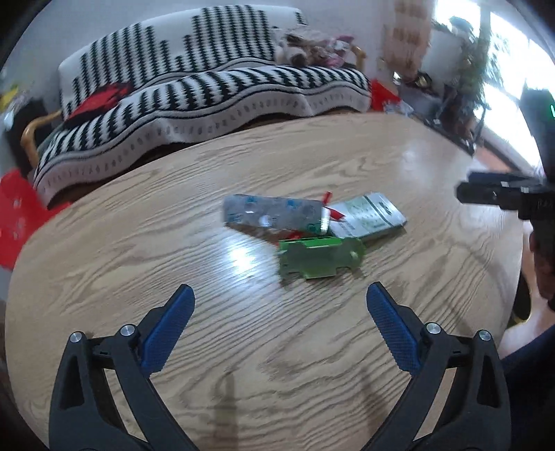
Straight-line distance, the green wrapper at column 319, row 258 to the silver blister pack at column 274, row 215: 65 mm.
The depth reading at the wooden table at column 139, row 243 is 217 mm.
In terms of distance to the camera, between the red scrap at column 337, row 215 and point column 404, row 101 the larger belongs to point column 404, row 101.
